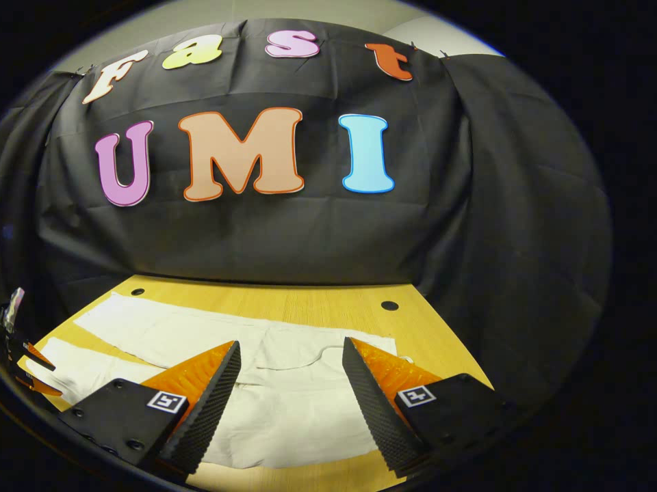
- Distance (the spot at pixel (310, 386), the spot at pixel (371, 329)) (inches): 9.0
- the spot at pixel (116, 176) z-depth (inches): 14.3
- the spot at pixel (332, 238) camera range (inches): 23.3
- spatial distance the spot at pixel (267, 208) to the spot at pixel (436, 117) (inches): 24.2
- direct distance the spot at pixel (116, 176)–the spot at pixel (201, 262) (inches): 16.0
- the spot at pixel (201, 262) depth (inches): 22.0
